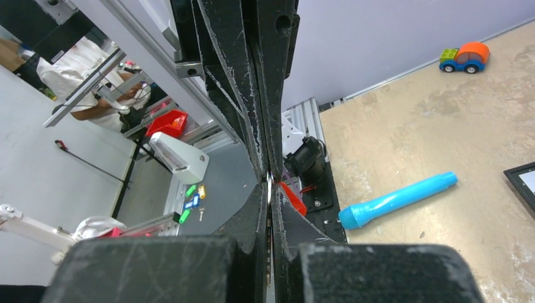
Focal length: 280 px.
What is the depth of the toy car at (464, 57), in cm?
64.6
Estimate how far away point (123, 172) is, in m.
2.945
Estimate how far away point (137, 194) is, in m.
2.650
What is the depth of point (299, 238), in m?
0.077
